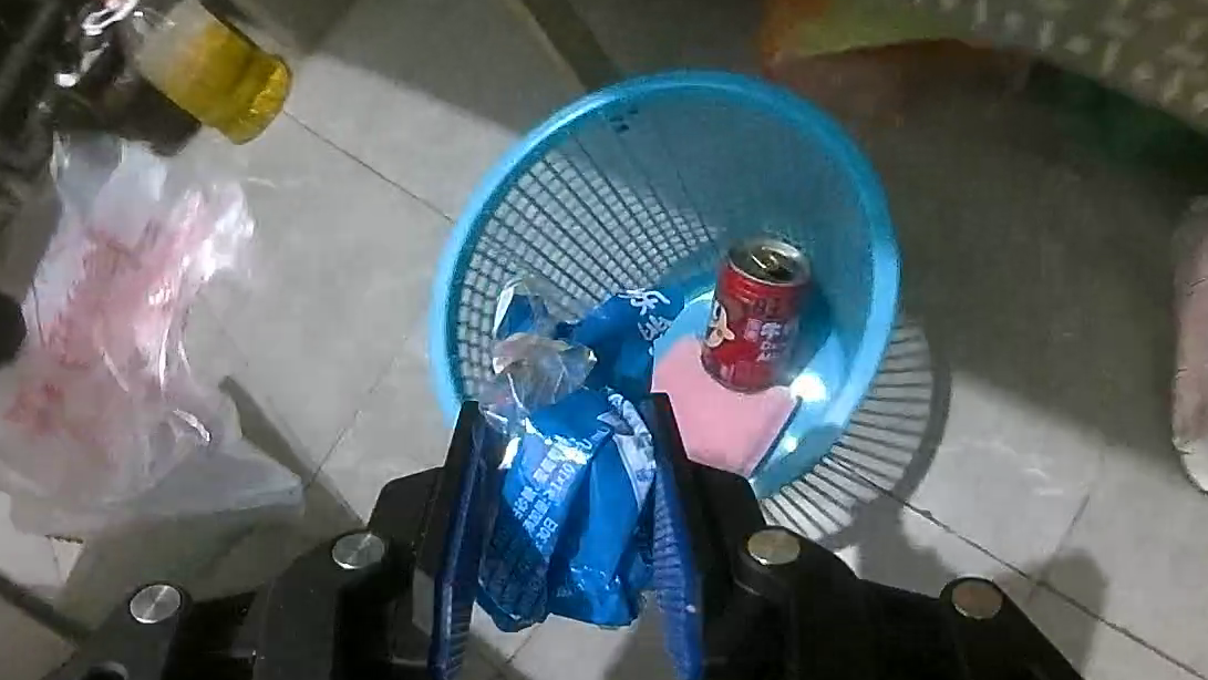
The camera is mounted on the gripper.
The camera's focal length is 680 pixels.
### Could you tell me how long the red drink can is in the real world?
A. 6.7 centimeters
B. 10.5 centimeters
B

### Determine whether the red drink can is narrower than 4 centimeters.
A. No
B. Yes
A

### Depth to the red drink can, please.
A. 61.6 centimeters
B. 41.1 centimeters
B

